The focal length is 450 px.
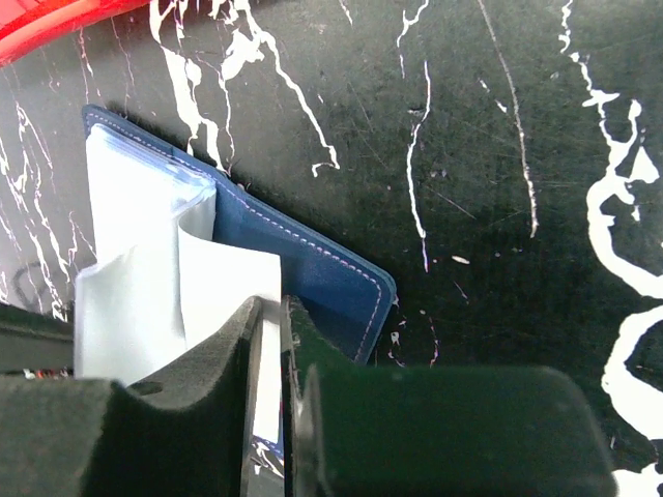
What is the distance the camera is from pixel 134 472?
43 mm

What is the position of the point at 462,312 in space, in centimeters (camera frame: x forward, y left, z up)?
(12.7, -3.6, -1.8)

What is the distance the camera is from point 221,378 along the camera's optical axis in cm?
7.9

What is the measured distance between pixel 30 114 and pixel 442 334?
0.243 metres

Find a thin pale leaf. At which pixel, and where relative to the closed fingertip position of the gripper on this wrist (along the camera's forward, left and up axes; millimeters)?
(230, 278), offset (6, 14, 9)

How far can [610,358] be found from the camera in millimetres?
109

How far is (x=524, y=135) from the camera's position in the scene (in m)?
0.102

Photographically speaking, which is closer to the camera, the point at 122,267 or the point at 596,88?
the point at 596,88

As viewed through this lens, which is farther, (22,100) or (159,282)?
(22,100)

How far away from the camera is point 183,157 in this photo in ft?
0.539

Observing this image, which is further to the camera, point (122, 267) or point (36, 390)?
point (122, 267)

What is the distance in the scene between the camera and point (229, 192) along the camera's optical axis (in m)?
0.155

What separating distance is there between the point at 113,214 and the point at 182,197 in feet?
0.126

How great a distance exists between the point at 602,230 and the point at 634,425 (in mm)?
49

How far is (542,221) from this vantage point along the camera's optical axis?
10.6cm

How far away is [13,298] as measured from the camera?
0.382 metres

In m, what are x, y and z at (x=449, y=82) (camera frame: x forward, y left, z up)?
(0.107, -0.027, 0.038)

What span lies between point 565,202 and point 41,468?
10.5 cm
